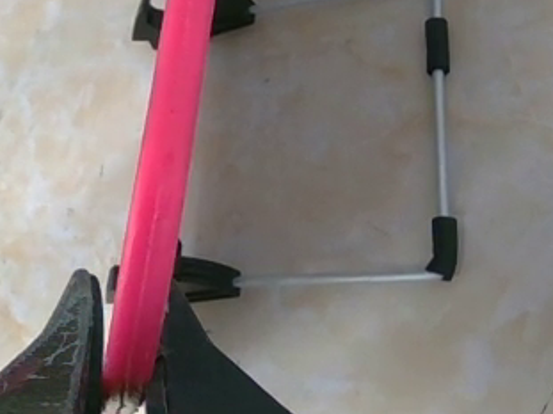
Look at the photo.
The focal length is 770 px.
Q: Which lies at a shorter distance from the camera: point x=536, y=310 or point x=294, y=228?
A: point x=536, y=310
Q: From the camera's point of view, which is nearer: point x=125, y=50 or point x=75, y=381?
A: point x=75, y=381
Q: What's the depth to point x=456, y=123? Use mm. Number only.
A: 363
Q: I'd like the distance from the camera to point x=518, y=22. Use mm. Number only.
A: 365
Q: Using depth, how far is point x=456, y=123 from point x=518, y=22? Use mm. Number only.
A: 54
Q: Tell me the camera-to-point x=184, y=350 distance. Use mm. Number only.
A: 103
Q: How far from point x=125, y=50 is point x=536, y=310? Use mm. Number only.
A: 275
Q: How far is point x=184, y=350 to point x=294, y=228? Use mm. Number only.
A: 278
